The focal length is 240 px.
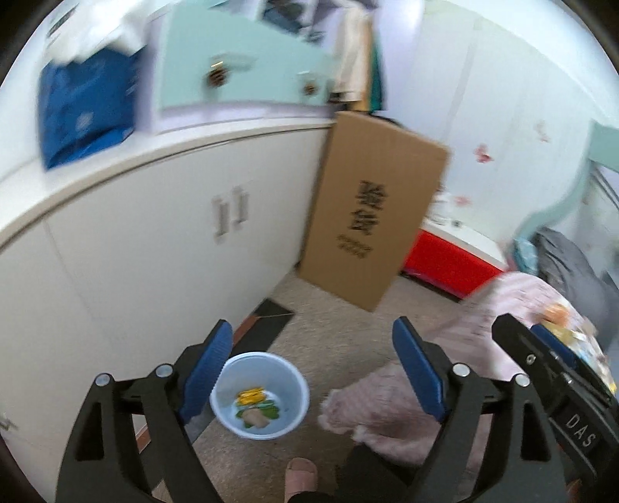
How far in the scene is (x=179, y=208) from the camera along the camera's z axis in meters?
0.395

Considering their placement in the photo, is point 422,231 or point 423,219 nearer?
point 423,219

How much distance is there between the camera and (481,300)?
0.944ft

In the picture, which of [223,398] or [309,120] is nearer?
[223,398]

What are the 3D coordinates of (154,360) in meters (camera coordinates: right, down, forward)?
(-0.390, 0.270, 0.458)

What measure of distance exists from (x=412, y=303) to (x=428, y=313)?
11.4 cm

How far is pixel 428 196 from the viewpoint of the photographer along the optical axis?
77.0cm

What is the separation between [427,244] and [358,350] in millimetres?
698

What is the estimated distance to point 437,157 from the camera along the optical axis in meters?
0.686

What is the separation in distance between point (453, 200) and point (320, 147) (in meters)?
1.017

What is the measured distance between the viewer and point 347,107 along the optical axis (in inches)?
37.63

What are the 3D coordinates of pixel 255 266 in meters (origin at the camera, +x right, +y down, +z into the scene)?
(-0.185, 0.050, 0.804)

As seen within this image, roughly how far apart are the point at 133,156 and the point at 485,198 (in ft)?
5.603

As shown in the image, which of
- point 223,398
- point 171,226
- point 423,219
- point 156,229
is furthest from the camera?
point 423,219

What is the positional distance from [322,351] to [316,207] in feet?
1.975

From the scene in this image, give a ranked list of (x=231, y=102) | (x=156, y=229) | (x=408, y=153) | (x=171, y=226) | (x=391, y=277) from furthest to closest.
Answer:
1. (x=391, y=277)
2. (x=408, y=153)
3. (x=231, y=102)
4. (x=171, y=226)
5. (x=156, y=229)

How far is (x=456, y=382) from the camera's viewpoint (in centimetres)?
6.1

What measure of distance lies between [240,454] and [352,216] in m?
0.974

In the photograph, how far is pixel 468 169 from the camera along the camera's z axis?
1190 mm

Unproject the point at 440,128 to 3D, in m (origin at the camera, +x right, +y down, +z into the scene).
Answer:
(0.793, -0.753, 1.153)

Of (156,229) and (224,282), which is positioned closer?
(156,229)

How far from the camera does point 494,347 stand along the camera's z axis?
19.6cm

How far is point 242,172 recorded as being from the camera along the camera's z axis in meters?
0.523
